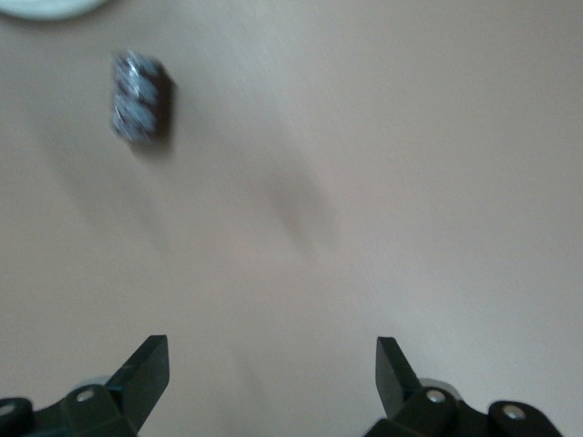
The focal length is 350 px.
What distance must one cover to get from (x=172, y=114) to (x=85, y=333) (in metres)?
0.168

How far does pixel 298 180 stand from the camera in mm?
239

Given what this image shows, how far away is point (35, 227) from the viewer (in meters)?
0.245

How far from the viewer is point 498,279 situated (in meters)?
0.243

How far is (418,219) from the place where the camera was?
0.787 feet

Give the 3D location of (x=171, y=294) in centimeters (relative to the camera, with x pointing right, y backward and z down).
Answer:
(-8.6, -24.8, 5.1)

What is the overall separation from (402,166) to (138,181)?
179mm

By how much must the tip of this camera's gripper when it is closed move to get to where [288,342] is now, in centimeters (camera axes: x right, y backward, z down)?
(0.6, -8.5, 2.3)

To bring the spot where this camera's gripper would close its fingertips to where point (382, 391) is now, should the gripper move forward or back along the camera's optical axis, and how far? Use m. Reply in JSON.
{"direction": "back", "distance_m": 0.025}

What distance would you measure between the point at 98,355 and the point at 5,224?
4.46 inches

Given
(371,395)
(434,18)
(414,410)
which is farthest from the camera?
(371,395)

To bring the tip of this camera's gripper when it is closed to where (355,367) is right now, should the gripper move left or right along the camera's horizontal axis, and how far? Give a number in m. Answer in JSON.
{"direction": "right", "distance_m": 0.054}

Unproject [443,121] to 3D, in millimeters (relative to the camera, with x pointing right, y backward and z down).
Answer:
(99, -233, -67)

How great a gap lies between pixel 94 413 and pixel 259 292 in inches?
6.12

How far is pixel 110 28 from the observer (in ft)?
0.760

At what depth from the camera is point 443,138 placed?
0.234 meters

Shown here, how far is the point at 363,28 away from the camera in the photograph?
22.9 cm

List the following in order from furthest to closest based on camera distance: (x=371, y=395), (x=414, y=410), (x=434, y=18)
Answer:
(x=371, y=395)
(x=434, y=18)
(x=414, y=410)

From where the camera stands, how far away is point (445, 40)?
8.99 inches

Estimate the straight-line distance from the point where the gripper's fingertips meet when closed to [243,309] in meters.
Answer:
0.087

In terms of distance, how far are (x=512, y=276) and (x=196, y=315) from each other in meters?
0.222

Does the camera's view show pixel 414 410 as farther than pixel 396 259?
No

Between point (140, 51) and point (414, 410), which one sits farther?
point (140, 51)

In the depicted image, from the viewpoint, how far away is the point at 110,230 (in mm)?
244

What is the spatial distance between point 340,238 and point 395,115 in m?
0.090

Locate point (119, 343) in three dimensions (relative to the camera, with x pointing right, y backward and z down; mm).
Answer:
(-126, -252, 87)
